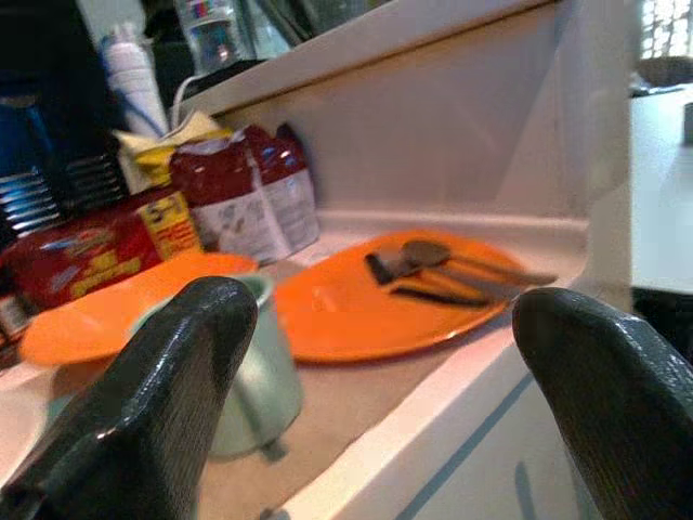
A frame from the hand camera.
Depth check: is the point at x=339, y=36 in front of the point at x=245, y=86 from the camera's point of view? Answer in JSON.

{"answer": true}

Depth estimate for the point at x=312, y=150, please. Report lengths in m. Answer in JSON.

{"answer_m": 0.574}

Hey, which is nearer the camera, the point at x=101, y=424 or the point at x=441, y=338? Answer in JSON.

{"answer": "point at x=101, y=424"}

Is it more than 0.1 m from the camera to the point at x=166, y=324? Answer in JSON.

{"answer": false}

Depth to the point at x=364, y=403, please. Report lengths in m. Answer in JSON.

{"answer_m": 0.262}

